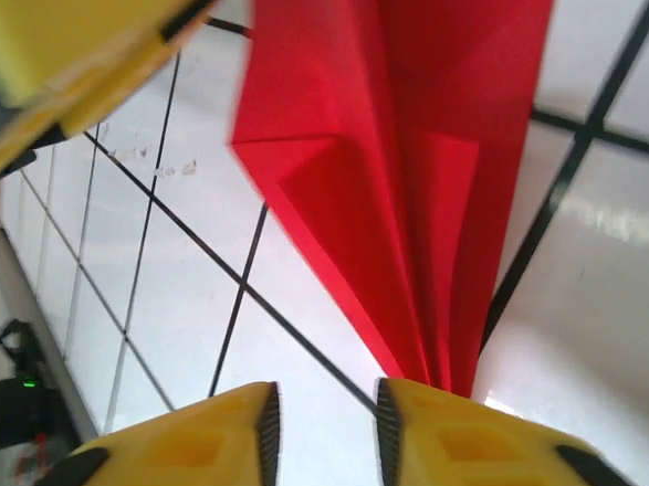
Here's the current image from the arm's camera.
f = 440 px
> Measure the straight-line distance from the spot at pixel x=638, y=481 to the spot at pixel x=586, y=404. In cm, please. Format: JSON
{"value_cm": 1.7}
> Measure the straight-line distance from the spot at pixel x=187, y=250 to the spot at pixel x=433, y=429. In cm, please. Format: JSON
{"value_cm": 18.3}
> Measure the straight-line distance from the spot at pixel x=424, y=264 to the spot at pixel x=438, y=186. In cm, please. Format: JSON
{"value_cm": 2.2}
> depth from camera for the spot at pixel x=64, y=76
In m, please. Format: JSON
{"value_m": 0.063}
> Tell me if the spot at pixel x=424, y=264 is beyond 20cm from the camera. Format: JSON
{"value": false}
